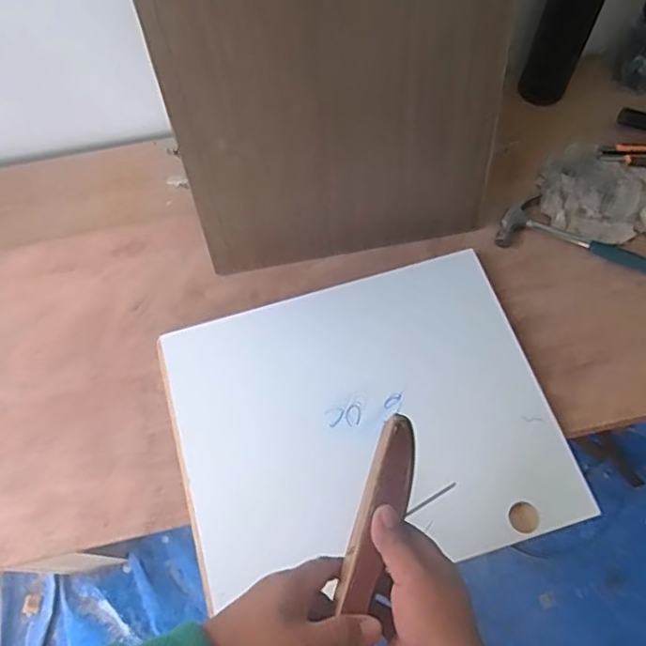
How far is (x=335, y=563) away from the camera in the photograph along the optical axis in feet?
1.61

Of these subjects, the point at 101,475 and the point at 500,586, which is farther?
the point at 500,586

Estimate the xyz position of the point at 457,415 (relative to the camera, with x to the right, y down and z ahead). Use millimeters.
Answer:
(170, 117, 743)

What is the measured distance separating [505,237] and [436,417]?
30.4 cm

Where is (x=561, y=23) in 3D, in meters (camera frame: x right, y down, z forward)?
(0.363, -0.456, 0.896)

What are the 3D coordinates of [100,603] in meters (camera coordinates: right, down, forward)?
(-0.476, 0.601, 1.261)

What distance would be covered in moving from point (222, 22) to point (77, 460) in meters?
0.55

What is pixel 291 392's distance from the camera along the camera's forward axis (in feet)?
2.52

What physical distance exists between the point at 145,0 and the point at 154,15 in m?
0.01

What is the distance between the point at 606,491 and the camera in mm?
1324

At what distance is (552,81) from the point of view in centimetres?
95.5

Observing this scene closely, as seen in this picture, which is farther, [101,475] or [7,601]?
[7,601]

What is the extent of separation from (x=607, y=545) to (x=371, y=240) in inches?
35.93

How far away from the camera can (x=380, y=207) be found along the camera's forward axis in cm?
84.0

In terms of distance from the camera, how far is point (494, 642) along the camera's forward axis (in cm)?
119.8

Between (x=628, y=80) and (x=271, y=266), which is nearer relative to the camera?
(x=271, y=266)

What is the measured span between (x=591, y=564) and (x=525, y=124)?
3.048 feet

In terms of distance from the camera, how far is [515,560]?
1.26 m

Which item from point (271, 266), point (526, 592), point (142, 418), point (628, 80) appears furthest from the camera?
point (526, 592)

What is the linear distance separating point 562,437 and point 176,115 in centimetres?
59.7

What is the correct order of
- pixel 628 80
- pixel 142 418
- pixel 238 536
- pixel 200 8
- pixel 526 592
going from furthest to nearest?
1. pixel 526 592
2. pixel 628 80
3. pixel 142 418
4. pixel 238 536
5. pixel 200 8

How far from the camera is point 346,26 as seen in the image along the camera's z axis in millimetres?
633

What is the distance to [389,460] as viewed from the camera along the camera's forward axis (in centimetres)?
49.0
